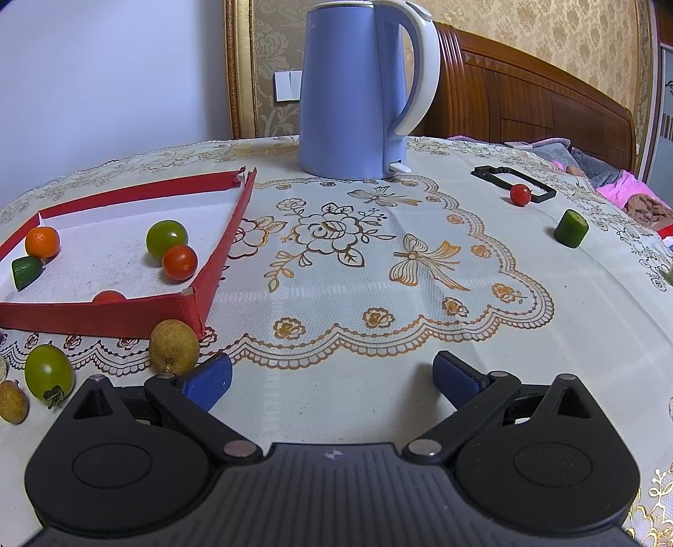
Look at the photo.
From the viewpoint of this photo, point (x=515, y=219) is 0.292 metres away.
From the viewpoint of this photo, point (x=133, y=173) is 0.435 metres away.
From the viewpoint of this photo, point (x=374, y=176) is 0.367 metres away.
